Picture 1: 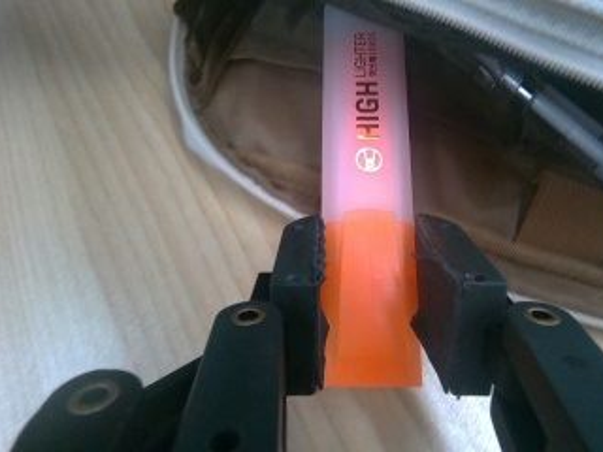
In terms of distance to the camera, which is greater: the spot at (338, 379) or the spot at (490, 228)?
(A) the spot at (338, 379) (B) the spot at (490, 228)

(B) the spot at (490, 228)

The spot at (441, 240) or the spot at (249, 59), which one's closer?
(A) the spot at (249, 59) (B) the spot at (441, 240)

(B) the spot at (441, 240)

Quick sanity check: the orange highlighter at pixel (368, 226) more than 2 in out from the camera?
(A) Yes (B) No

(A) Yes

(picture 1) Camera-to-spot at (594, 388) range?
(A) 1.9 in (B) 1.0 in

(A) 1.9 in

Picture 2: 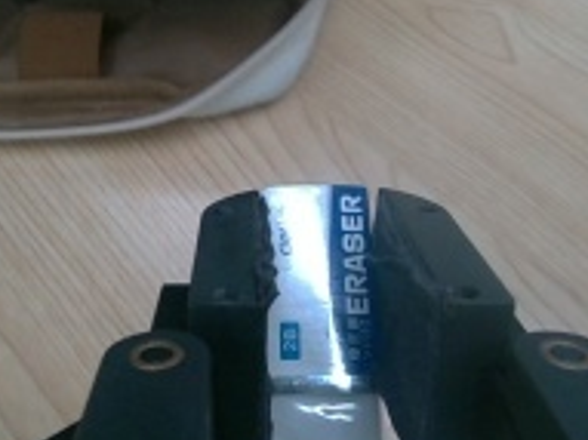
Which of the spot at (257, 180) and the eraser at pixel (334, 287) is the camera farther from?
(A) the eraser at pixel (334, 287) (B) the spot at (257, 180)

(B) the spot at (257, 180)

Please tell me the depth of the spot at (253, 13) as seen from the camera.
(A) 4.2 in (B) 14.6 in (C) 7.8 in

(C) 7.8 in

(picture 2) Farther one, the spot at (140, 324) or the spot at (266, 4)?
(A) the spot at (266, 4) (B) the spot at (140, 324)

(A) the spot at (266, 4)

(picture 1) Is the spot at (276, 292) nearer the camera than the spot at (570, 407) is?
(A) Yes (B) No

(B) No

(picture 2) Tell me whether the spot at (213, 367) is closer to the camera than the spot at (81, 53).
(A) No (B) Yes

(B) Yes

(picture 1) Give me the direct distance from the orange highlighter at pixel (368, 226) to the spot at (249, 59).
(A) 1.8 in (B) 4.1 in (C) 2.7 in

(B) 4.1 in

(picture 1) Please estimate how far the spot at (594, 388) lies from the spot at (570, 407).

0.2 in

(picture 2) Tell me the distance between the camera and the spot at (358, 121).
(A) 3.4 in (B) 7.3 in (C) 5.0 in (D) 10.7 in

(B) 7.3 in

